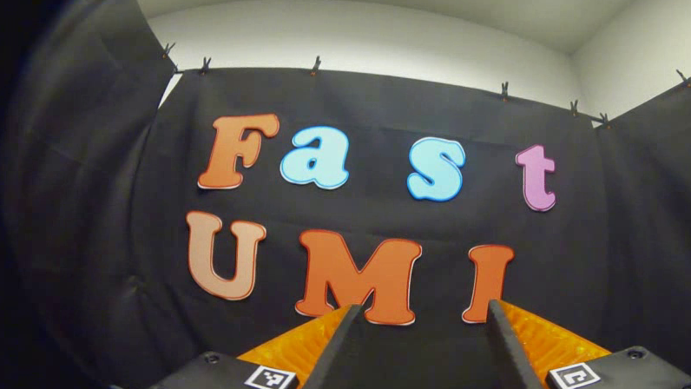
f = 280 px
Seen from the camera, point column 498, row 31 lies at a depth of 150 cm.
The vector from point column 315, row 293 to point column 498, row 31 has a length of 222 cm.
Out of point column 315, row 293 and point column 391, row 69, the one further from the camera is point column 391, row 69.
Checking point column 279, row 9 against point column 466, row 252, the farther from the camera turns out to be point column 279, row 9.
Measured from the camera, point column 266, row 306 is 73 cm away.
In this image, the depth of point column 424, row 349 is roughly 65 cm.
